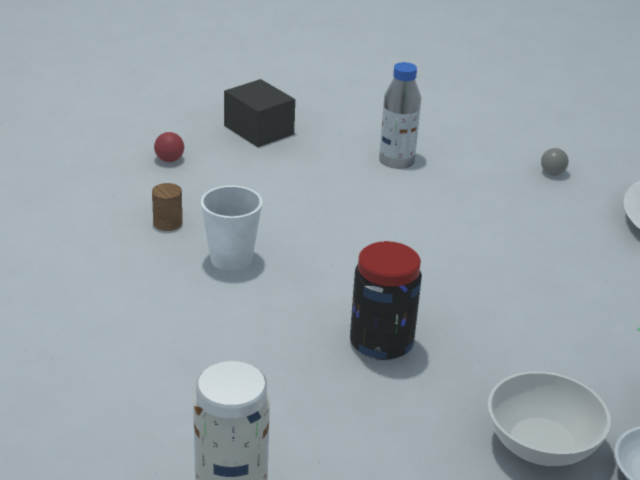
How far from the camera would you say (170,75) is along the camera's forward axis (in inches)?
67.71

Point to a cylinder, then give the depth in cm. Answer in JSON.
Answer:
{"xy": [167, 206], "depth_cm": 134.4}

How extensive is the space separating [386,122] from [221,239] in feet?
1.09

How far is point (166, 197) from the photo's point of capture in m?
1.34

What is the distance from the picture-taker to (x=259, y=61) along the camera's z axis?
1776mm

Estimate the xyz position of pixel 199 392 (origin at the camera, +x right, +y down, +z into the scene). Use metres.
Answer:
(-0.096, 0.122, 0.904)

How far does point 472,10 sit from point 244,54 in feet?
1.47

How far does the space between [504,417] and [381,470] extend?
0.451 feet

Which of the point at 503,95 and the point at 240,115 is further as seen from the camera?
the point at 503,95

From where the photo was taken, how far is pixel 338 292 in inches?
50.18

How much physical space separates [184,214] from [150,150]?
6.64 inches

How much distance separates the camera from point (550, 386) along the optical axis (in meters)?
1.11

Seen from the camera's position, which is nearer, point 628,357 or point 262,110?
point 628,357

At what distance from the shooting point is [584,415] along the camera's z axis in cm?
109.3

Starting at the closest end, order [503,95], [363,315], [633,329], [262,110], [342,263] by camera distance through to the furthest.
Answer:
[363,315], [633,329], [342,263], [262,110], [503,95]

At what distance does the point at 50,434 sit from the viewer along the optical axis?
1066 mm

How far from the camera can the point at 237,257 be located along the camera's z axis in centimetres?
128.7

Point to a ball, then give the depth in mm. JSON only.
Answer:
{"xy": [554, 161], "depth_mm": 1494}

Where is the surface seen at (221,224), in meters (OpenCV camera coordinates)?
(-0.109, -0.017, 1.255)
